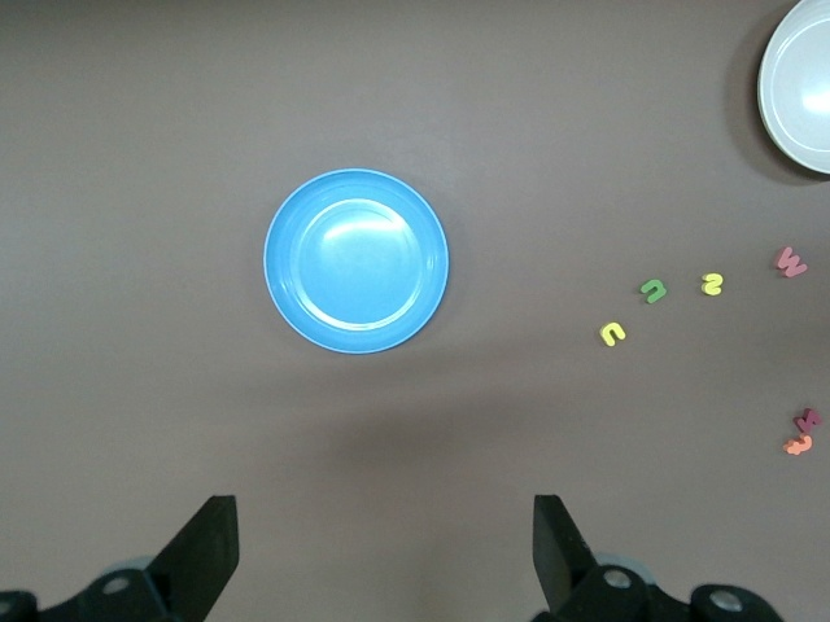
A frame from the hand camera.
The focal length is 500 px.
For the fingers to line up with the blue plate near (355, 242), the hand should shift 2.3 inches left.
Along where the gripper points, the separation between its tips and the blue plate is 15.6 inches.
From the hand camera's perspective, the blue plate is offset from the gripper centerline by 4.3 inches up.
